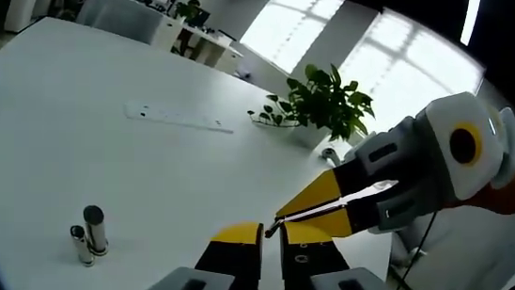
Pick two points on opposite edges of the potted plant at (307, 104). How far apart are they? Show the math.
Physical size: about 31.8 cm
Opposite edges: (287, 80), (336, 138)
Apparent size = sqrt((336 - 287)^2 + (138 - 80)^2) = 76 px
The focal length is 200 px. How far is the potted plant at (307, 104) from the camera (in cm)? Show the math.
Distance = focal length * physical size / apparent size = 200 * 31.8 / 76 = 83.7 cm
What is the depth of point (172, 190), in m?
0.259
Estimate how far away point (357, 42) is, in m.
2.408
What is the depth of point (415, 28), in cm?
191.7
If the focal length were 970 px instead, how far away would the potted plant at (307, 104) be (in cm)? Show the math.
Distance = focal length * physical size / apparent size = 970 * 31.8 / 76 = 405.9 cm
